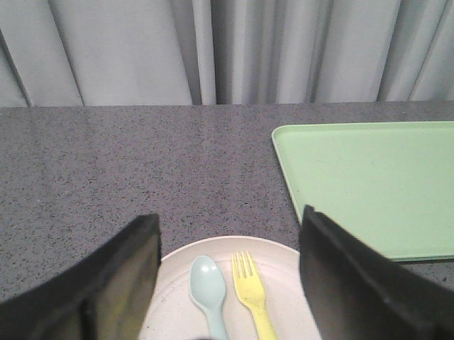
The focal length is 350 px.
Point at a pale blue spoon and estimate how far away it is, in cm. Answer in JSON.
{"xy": [209, 287], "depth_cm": 31.9}
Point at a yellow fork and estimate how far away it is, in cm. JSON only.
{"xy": [250, 292], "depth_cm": 31.9}
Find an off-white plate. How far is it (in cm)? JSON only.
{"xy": [284, 301], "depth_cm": 31.8}
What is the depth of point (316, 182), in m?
0.454
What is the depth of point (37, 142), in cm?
52.8
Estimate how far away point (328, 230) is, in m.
0.097
